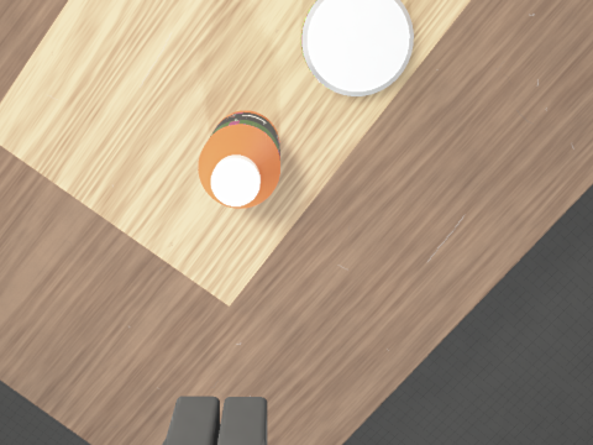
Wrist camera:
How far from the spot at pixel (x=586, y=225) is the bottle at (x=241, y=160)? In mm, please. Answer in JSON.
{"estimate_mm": 1075}
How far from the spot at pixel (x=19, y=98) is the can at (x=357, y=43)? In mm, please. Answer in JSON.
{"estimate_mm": 276}
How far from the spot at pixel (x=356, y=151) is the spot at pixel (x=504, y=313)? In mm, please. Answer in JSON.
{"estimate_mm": 892}
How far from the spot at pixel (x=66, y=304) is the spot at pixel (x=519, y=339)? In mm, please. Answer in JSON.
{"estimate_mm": 1010}
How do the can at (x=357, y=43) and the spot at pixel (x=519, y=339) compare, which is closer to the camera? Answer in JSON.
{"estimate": "can at (x=357, y=43)"}
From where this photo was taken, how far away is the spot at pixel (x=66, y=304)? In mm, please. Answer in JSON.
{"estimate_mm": 642}
